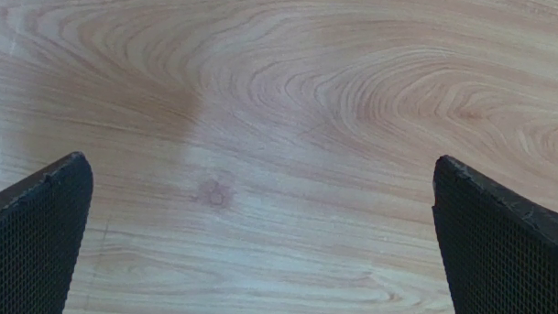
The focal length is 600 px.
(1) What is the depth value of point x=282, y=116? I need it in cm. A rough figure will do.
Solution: 25 centimeters
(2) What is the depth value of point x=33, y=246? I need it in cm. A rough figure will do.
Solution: 11 centimeters
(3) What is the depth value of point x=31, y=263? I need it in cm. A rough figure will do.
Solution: 11 centimeters
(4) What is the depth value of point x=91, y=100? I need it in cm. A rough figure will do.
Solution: 23 centimeters
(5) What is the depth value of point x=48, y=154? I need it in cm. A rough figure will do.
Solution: 22 centimeters
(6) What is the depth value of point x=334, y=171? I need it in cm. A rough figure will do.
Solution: 27 centimeters
